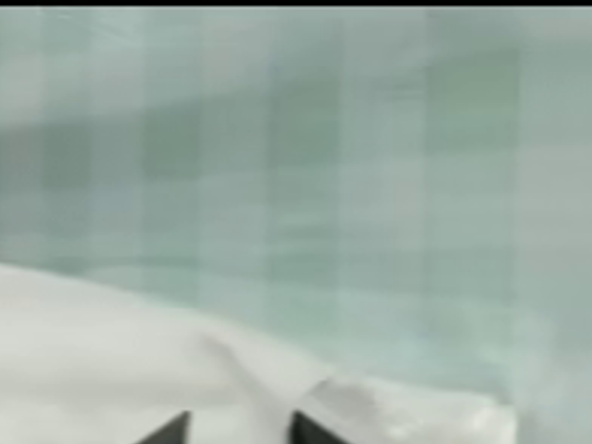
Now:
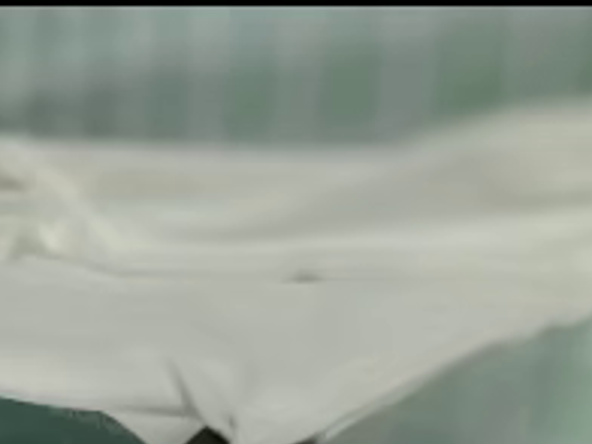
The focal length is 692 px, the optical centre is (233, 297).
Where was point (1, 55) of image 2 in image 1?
out of view
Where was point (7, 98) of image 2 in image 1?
out of view
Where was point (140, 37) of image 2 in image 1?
out of view
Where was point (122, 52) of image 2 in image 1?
out of view
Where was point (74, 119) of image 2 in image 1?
out of view
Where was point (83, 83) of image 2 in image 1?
out of view
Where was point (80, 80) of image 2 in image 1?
out of view
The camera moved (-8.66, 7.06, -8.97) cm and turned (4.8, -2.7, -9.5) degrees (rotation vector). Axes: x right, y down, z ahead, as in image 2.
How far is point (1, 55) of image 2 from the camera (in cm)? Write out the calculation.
In image 1: out of view, so can't triangulate
Depth: about 65.8 cm
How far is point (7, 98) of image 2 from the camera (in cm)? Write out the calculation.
In image 1: out of view, so can't triangulate
Depth: about 65.1 cm
